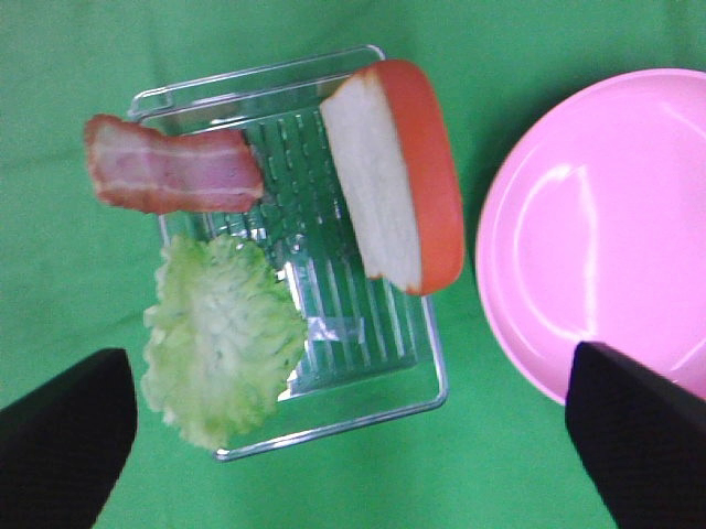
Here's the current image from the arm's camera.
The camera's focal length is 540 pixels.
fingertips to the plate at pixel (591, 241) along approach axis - 0.22 metres
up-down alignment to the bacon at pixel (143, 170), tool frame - up 0.01 metres
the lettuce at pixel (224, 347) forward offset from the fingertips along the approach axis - 0.17 metres
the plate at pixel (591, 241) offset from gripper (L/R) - right 0.15 metres
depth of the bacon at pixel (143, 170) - 0.27 metres
